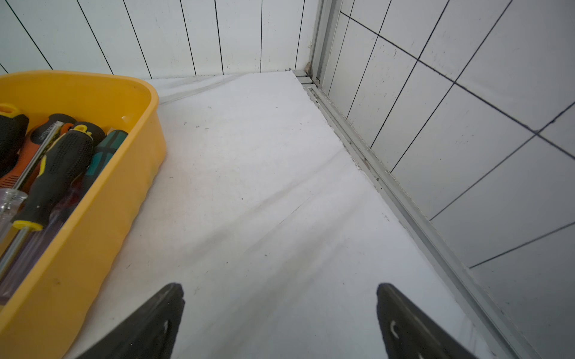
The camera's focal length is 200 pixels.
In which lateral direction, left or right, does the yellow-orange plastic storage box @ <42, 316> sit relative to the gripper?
Left
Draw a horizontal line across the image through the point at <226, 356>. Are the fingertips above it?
Yes
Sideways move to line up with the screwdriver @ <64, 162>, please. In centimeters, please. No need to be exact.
Left by 18 cm
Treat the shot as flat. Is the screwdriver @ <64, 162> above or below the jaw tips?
Above
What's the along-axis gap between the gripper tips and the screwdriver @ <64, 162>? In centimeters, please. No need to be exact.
About 9 cm
